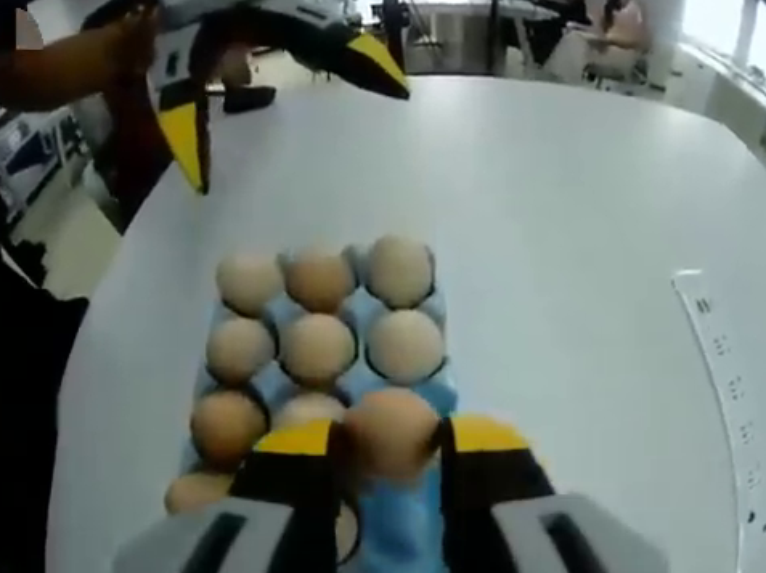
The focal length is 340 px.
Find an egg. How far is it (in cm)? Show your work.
Location: (407, 339)
Edge pixels: (368, 347), (444, 347)
Apparent size = 444 - 368 = 76 px
Physical size ≈ 3.8 cm
Distance = focal length * physical size / apparent size = 340 * 3.8 / 76 = 17.0 cm
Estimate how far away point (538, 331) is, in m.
0.208
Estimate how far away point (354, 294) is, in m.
0.197
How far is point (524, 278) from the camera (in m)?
0.238
